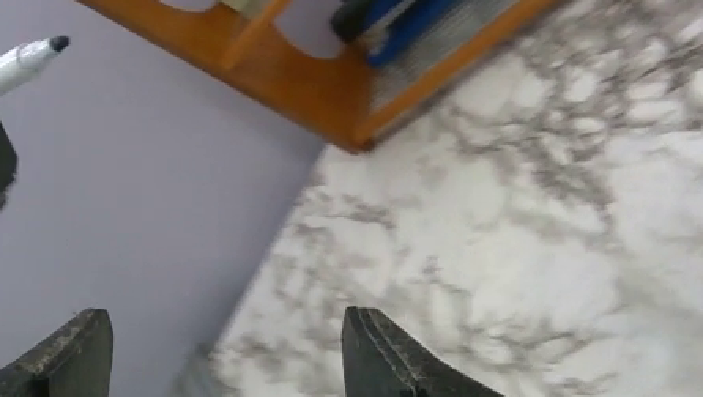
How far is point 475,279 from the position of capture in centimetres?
44.6

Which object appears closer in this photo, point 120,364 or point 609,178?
point 609,178

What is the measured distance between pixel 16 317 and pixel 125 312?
11.0 cm

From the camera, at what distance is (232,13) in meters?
0.583

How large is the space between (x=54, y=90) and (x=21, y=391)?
598 mm

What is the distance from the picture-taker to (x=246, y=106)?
27.76 inches

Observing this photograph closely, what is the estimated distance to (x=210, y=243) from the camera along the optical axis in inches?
28.40

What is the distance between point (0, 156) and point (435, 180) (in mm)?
350

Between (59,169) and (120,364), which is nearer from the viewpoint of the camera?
(59,169)

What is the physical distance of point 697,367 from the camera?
0.312 metres

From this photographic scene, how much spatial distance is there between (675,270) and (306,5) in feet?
1.471

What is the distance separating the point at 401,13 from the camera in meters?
0.622

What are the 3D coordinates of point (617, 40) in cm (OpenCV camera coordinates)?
(15.9, -9.5, 44.4)

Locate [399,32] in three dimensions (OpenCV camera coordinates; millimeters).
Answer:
(40, -149, 635)

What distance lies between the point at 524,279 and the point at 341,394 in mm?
169

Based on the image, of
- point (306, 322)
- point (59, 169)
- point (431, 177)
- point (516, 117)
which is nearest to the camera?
point (516, 117)

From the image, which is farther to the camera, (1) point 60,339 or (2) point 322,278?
(2) point 322,278

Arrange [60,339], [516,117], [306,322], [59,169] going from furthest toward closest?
1. [59,169]
2. [306,322]
3. [516,117]
4. [60,339]

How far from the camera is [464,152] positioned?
0.518 m

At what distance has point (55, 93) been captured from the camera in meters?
0.623

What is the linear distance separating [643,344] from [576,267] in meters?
0.062

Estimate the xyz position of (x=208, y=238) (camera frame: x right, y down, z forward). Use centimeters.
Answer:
(-15.4, 4.3, 71.9)

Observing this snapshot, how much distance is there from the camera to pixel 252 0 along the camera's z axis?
57.0 cm
